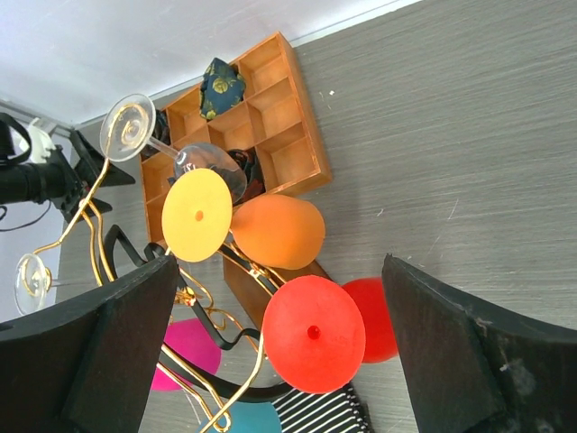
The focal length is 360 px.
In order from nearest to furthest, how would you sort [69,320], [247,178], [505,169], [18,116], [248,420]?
[69,320]
[248,420]
[505,169]
[247,178]
[18,116]

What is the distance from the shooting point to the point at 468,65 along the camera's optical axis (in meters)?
0.47

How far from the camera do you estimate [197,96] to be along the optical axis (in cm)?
65.9

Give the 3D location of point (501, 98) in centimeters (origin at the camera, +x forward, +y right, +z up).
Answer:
(44.1, 27.4, 15.3)

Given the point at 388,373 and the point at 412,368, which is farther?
the point at 388,373

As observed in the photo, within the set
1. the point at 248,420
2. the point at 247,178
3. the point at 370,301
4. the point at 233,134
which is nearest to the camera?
the point at 370,301

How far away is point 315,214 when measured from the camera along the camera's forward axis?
0.40 metres

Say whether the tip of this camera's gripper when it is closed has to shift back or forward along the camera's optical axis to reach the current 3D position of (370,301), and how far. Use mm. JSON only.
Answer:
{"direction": "forward", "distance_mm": 150}

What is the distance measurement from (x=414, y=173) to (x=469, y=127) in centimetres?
8.8

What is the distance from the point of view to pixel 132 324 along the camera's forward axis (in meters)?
0.10

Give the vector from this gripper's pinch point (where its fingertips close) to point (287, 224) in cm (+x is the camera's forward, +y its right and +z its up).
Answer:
(20.3, 0.6, 1.4)

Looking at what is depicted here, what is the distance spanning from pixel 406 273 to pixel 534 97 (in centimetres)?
43.3

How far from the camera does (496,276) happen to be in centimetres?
41.3

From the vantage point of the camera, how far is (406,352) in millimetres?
121

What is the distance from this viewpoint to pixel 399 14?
20.72 inches

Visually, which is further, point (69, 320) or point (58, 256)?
point (58, 256)

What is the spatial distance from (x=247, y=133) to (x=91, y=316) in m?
0.57

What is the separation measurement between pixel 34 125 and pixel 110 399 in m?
0.62

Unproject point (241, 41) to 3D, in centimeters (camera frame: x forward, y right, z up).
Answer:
(63.4, -7.6, 32.1)

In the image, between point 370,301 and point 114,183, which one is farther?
point 114,183

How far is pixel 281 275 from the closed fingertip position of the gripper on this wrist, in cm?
38.2

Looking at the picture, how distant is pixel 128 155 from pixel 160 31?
1.284ft

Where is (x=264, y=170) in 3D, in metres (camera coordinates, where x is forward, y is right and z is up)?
(0.557, -0.030, 0.079)

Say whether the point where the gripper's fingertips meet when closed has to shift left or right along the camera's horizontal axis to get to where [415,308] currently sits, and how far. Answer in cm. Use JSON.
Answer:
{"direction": "right", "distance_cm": 4.4}

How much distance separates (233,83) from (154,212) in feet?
0.90

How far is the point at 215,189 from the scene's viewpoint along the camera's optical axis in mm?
277

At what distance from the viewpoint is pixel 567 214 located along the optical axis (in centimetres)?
39.0
